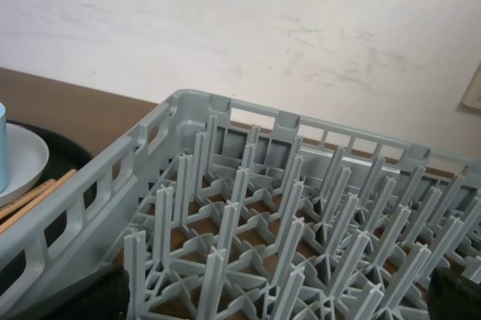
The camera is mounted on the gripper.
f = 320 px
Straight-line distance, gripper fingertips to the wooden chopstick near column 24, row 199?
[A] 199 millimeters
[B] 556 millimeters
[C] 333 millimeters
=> C
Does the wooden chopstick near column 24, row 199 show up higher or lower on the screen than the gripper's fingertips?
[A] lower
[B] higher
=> B
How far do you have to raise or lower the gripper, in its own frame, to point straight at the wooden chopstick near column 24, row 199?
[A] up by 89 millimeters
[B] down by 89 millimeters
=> B
